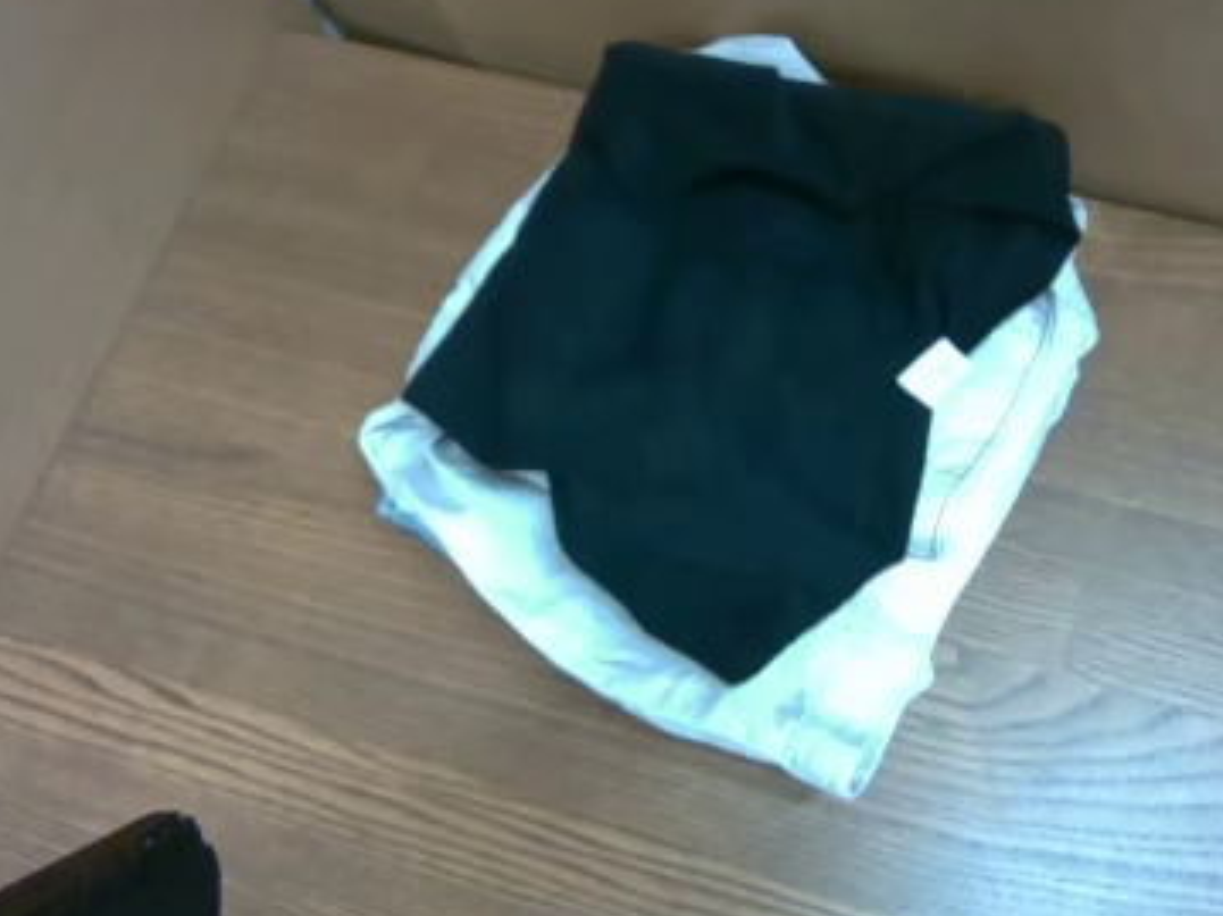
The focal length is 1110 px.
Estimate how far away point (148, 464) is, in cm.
57.0
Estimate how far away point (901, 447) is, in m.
0.461
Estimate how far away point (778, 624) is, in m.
0.435
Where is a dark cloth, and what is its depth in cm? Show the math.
Position in the image: (788, 229)
Edges: (592, 577), (877, 96)
Span in the image = √((877 − 592)² + (577 − 96)²) = 559 px
Actual span ≈ 23.8 cm
Distance from the camera = focal length × actual span ÷ span in the image = 1110 × 23.8 ÷ 559 = 47.3 cm
